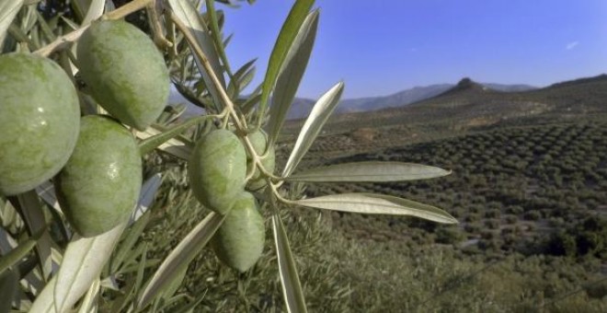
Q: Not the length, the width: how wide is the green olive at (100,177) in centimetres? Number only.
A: 1.9
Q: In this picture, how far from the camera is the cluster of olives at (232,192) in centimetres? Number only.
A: 21.6
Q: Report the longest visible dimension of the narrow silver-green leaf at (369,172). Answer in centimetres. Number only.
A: 4.8
